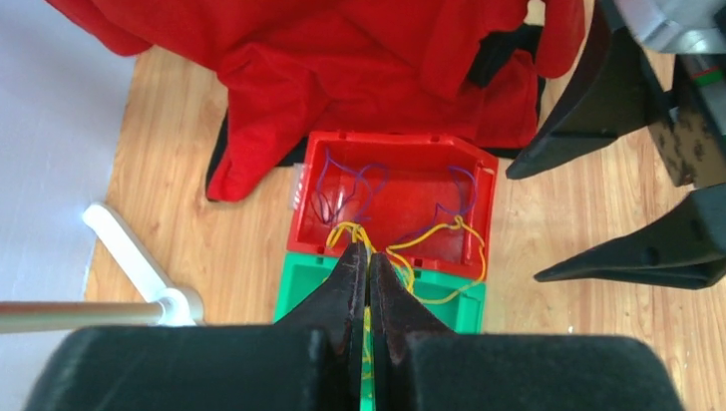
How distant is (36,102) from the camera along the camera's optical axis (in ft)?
1.600

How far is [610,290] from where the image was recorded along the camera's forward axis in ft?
1.272

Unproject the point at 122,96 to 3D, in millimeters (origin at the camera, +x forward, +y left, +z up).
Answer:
(598, 334, 151)

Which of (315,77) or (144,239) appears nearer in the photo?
(315,77)

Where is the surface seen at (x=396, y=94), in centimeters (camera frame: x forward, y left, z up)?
(48.0, -3.7, 12.4)

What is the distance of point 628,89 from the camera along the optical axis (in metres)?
0.198

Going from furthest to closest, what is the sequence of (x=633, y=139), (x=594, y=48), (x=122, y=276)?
(x=122, y=276) → (x=633, y=139) → (x=594, y=48)

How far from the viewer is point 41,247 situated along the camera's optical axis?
0.494 m

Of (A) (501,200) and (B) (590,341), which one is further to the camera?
(A) (501,200)

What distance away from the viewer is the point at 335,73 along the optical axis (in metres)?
0.468

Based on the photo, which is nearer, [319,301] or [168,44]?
[319,301]

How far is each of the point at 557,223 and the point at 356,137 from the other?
8.37 inches

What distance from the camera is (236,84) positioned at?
1.702 ft

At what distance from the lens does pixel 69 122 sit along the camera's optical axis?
0.524 metres

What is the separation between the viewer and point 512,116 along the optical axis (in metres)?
0.439

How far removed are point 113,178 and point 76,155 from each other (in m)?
0.055

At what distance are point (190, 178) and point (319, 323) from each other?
50.9cm

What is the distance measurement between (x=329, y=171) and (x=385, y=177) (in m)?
0.061

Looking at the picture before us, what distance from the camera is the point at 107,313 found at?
15.44 inches

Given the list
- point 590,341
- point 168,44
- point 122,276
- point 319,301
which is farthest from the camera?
point 122,276

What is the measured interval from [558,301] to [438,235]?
0.422 feet

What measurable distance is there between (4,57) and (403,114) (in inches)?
16.75

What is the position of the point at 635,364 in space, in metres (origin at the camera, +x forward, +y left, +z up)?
(0.033, -0.021, -0.012)
